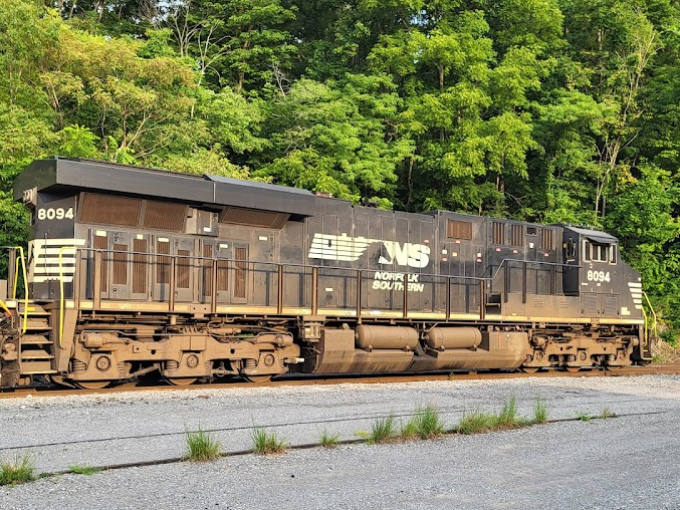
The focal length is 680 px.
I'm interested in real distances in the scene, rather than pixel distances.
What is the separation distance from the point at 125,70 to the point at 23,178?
646 centimetres

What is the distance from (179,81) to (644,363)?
1447cm

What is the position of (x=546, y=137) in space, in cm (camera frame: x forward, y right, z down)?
(2520, 753, -426)

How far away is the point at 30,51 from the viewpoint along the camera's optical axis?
1700 centimetres

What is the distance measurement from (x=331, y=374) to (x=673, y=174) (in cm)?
1798

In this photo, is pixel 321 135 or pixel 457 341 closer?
pixel 457 341

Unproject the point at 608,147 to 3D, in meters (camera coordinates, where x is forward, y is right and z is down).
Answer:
(26.19, 10.15, -4.05)

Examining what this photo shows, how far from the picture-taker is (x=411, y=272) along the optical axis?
48.0 ft

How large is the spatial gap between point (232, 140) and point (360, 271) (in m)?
8.12

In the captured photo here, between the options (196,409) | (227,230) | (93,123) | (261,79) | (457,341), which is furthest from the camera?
(261,79)

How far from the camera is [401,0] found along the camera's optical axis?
2510cm

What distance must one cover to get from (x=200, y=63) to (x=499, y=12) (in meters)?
11.7

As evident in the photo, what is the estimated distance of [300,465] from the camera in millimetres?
5831

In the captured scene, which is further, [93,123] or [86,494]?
[93,123]

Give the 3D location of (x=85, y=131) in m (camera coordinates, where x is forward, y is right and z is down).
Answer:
(16.14, -5.99, -2.91)

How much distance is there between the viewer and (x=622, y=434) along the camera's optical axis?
762cm

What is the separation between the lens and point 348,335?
43.3 ft

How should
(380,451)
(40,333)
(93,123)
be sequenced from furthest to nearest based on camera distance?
(93,123)
(40,333)
(380,451)

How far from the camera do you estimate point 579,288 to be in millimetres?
16513

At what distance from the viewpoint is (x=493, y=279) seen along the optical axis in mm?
15634

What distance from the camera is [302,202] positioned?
1303cm

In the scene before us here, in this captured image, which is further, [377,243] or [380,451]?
[377,243]

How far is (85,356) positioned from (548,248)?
440 inches
